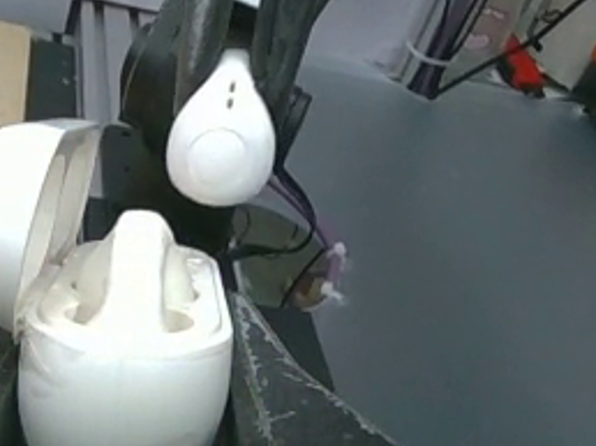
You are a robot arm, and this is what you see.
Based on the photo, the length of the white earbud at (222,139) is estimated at 0.02 meters.
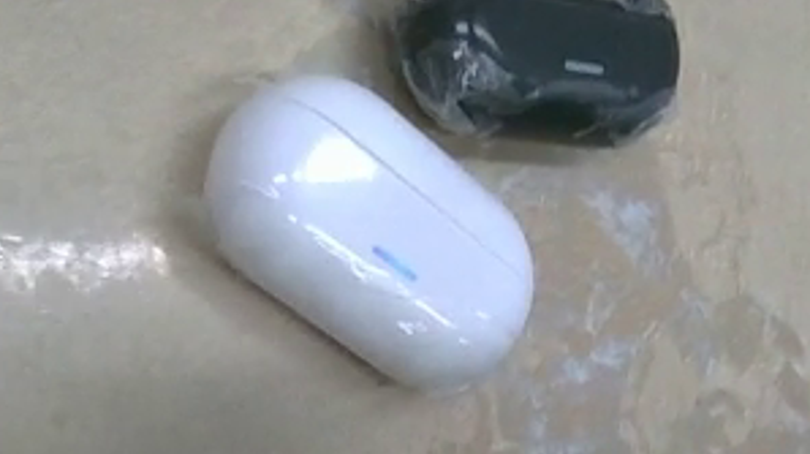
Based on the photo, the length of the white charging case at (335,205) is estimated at 0.06 meters.
